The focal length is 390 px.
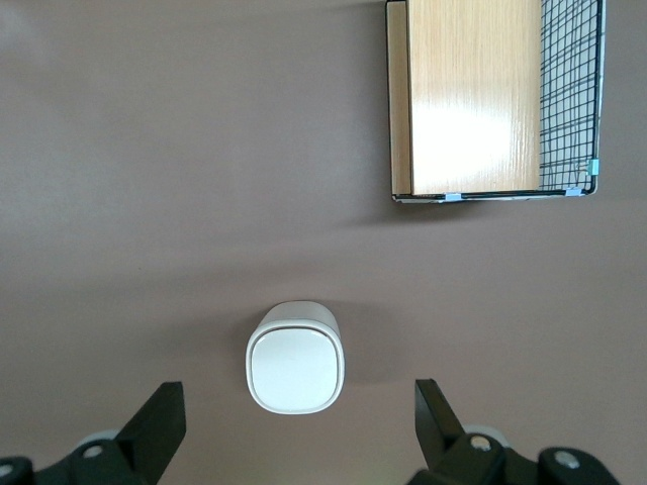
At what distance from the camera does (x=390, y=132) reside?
0.619 meters

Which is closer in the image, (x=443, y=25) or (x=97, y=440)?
(x=97, y=440)

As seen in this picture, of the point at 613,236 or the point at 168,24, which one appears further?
the point at 613,236

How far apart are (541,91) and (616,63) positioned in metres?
0.268

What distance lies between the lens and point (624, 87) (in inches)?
24.39

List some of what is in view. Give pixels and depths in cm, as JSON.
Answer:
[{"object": "trash can", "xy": [295, 356], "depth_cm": 52.4}]

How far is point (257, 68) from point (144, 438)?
1.991ft

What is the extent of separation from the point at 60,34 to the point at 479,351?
2.801 feet

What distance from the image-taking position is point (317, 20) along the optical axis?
60.6 cm

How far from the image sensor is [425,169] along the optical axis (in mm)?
479

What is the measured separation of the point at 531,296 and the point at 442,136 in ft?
1.152

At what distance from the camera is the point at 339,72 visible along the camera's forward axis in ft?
2.015

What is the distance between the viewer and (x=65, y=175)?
24.74 inches

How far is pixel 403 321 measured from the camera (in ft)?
2.165

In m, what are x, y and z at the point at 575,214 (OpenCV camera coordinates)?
(0.411, -0.048, 0.641)

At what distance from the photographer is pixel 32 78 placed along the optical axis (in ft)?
2.006

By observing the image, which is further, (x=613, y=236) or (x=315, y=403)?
(x=613, y=236)

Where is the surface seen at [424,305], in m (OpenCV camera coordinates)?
(0.162, 0.105, 0.657)
